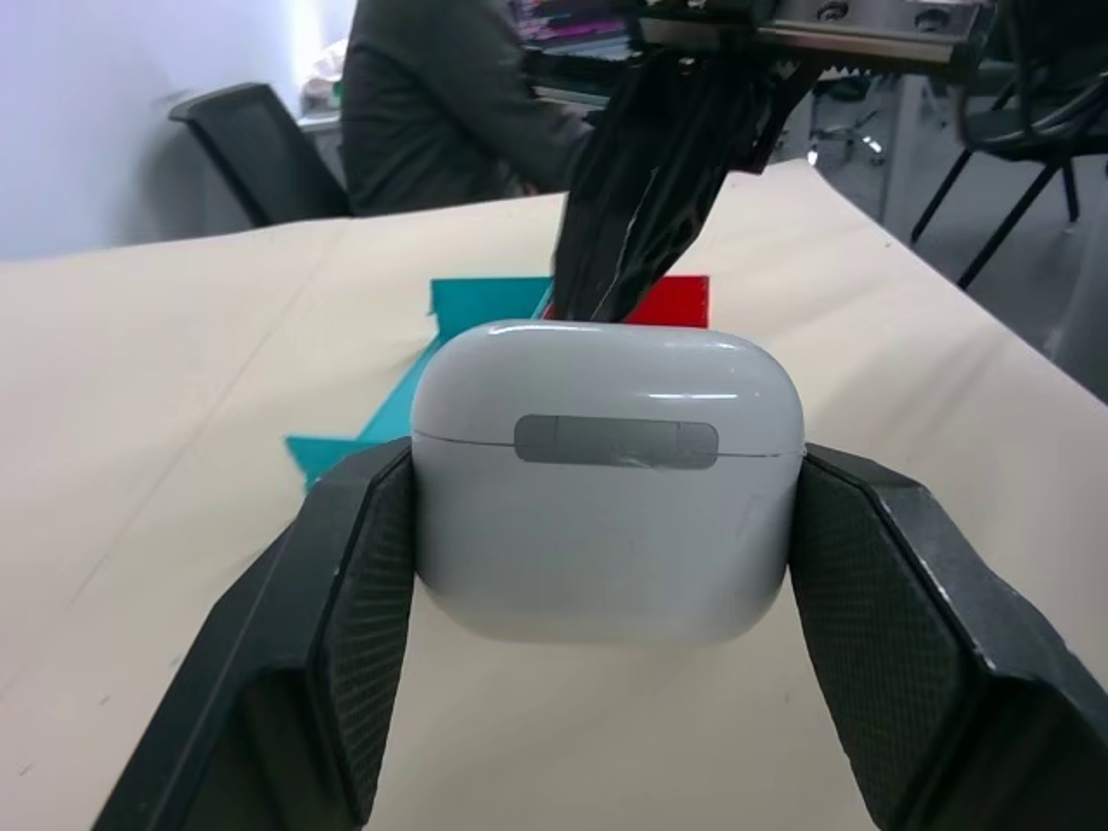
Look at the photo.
range the person to the case: 36.7 in
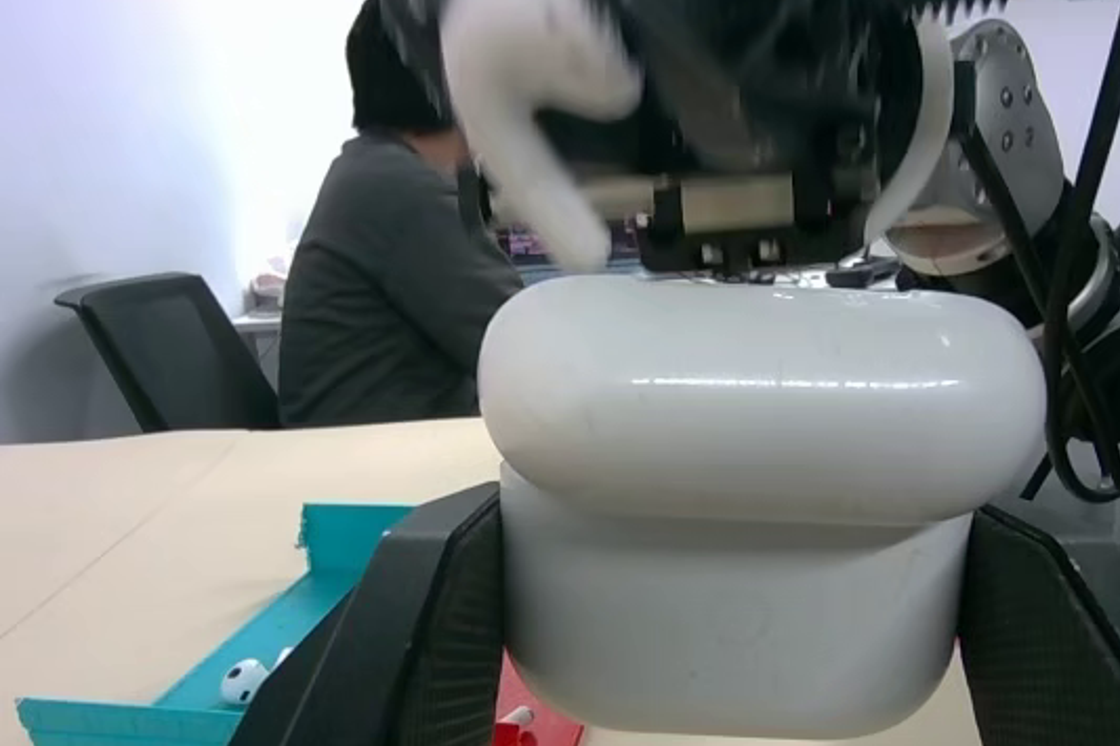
range the person to the case: 36.6 in
